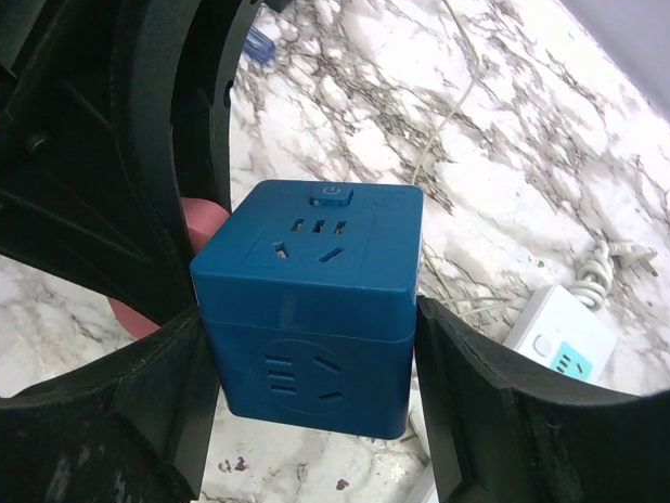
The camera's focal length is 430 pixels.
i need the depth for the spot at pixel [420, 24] About 472 mm
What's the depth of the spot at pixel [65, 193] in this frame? About 118 mm
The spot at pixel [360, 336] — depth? About 107 mm
